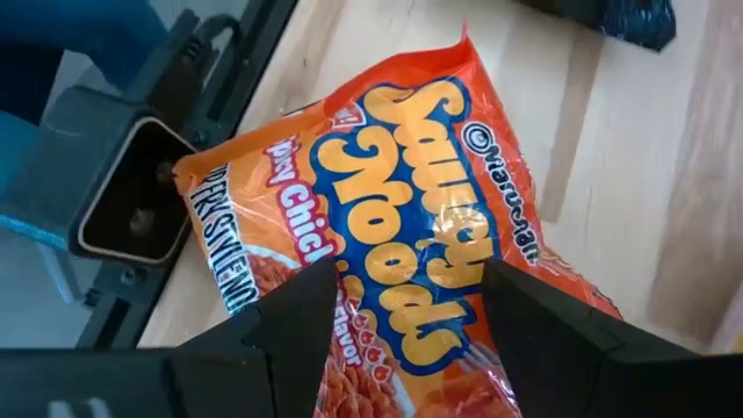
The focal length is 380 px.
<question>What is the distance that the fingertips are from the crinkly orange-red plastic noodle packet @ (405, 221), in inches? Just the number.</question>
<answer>0.7</answer>
